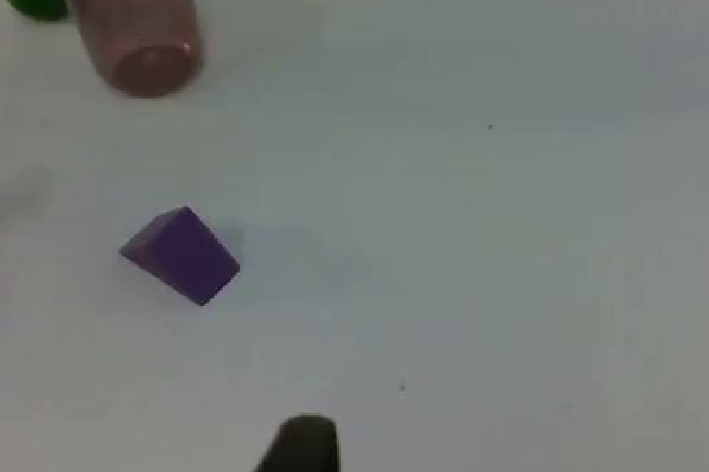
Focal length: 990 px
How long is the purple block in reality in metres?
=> 0.046 metres.
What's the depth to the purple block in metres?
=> 0.465 metres.
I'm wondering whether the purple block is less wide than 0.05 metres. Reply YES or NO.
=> YES.
